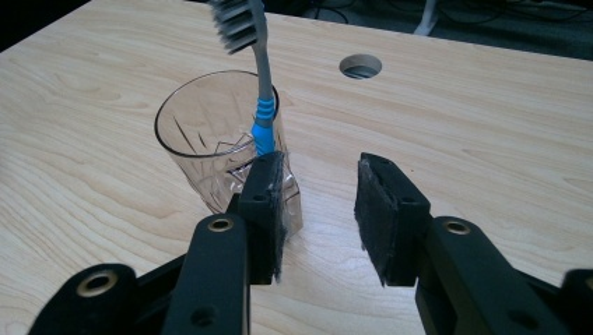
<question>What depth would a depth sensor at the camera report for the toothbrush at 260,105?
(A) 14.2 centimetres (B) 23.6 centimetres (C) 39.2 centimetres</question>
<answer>(A) 14.2 centimetres</answer>
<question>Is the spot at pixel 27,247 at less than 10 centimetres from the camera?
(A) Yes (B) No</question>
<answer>(B) No</answer>
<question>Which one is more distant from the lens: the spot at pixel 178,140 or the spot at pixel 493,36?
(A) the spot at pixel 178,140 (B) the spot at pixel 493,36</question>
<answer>(B) the spot at pixel 493,36</answer>
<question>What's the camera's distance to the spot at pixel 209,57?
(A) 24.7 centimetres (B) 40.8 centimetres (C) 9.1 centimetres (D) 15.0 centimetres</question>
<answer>(B) 40.8 centimetres</answer>
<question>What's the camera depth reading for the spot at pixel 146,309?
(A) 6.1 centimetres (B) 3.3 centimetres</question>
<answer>(A) 6.1 centimetres</answer>
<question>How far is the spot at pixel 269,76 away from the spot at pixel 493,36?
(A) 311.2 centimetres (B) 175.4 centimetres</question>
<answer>(B) 175.4 centimetres</answer>
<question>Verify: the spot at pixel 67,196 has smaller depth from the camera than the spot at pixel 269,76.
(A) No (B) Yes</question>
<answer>(A) No</answer>
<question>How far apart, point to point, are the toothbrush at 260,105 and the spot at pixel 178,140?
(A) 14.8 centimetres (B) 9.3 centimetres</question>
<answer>(B) 9.3 centimetres</answer>
